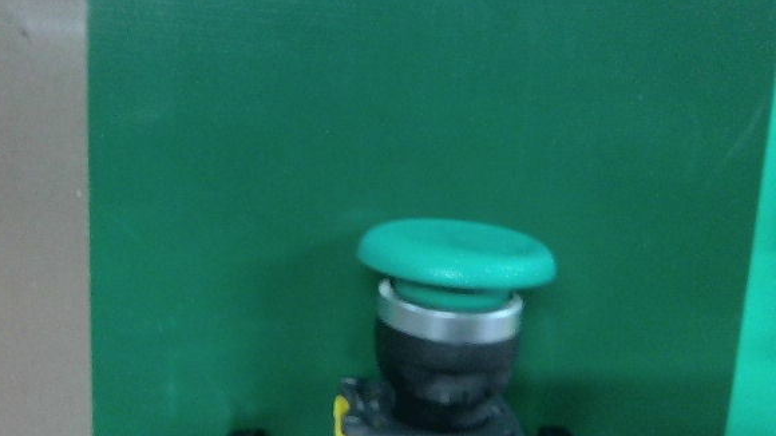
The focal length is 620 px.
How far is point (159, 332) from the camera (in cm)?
13.6
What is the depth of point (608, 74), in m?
0.13
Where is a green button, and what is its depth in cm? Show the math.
Location: (450, 265)
Edge pixels: (367, 264), (554, 264)
Size in pixels = 554 - 367 = 187 px
Actual size ≈ 3.9 cm
Distance = focal length × actual size / size in pixels = 620 × 3.9 / 187 = 12.9 cm
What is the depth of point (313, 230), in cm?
13.4
